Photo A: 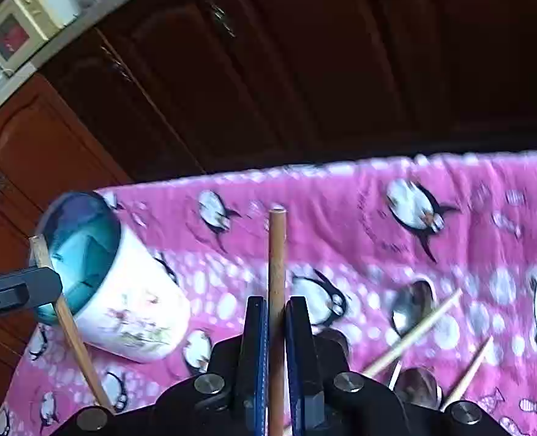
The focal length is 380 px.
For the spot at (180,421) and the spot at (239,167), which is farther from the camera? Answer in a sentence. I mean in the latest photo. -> That's the spot at (239,167).
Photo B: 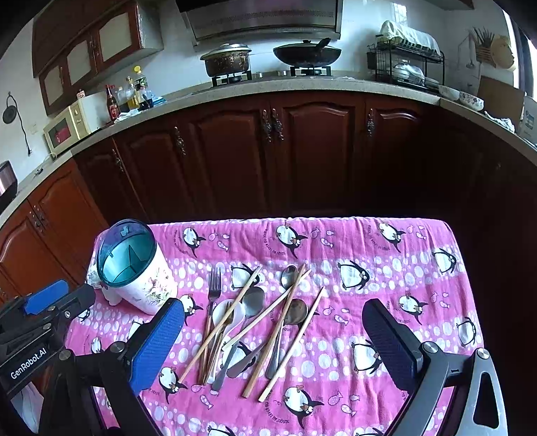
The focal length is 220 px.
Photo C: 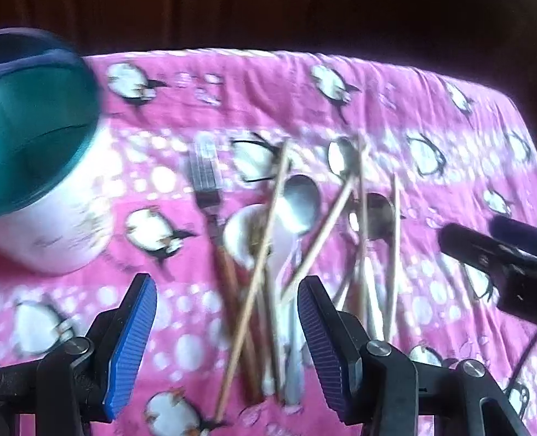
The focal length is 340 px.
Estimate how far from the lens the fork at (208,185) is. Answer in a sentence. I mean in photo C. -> Its depth is about 27.5 centimetres.
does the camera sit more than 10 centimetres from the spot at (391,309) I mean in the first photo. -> Yes
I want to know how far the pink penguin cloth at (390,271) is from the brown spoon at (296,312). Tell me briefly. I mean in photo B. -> Approximately 18.1 centimetres.
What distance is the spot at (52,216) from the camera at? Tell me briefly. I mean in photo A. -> 32.4 centimetres or so.
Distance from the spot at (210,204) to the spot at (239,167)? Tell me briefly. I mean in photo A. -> About 91.9 centimetres, straight-line.
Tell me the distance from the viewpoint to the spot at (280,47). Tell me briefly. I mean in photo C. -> Around 97.3 centimetres.
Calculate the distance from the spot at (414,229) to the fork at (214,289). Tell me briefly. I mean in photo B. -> Looks like 39.6 centimetres.
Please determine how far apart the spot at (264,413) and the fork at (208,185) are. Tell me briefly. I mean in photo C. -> roughly 18.2 centimetres
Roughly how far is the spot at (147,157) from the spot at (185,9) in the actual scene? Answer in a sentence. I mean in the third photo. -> It's about 71.5 centimetres.
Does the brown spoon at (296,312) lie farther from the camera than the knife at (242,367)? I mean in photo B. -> Yes
